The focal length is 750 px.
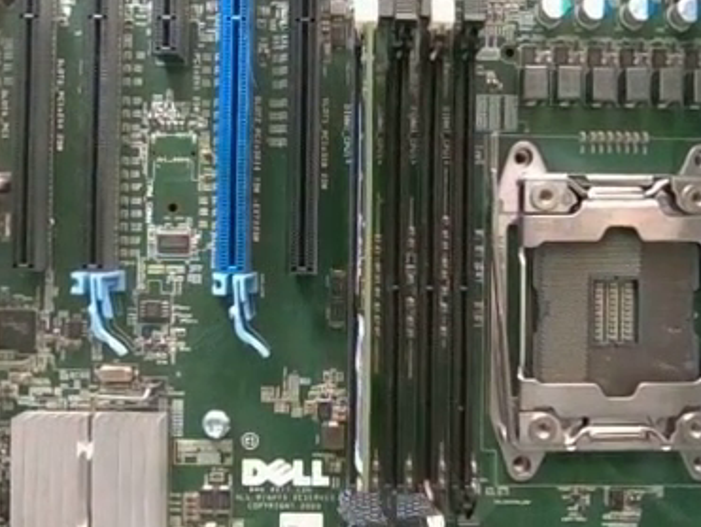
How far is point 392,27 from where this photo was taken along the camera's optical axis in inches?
8.49

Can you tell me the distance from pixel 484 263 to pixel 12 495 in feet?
0.505

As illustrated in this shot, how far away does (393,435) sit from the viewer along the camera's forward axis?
0.739 feet

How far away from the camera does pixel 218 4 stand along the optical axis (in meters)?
0.226

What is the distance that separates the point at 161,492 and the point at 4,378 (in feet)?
0.194

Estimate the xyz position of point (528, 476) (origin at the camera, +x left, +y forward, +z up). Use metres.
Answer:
(-0.054, 0.228, -0.065)

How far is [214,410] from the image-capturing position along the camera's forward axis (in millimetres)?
227

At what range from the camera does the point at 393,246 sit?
226 mm

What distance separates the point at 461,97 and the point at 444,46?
16mm

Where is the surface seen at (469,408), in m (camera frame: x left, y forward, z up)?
(-0.036, 0.225, -0.044)

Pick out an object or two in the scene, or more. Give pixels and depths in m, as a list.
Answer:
- socket [613,306]: 0.227 m
- thin strip [359,250]: 0.225 m

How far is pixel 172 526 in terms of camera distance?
227 mm

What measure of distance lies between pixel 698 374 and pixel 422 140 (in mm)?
111

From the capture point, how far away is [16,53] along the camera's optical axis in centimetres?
21.7

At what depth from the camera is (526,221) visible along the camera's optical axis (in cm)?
22.2
